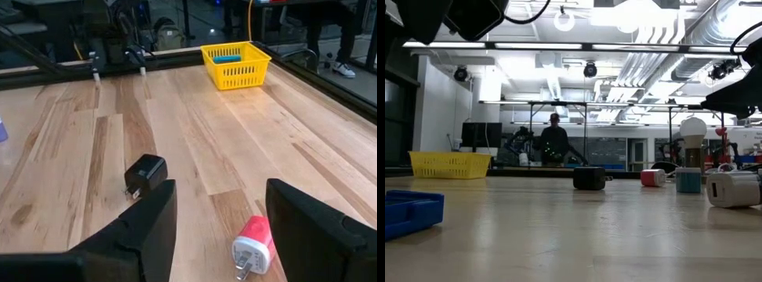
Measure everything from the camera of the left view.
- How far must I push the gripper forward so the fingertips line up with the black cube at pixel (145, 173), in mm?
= 184
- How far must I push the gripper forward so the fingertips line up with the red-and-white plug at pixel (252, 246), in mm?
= 83
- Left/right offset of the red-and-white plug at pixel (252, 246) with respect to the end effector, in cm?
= right 3.1
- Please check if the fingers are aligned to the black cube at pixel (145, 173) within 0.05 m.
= no
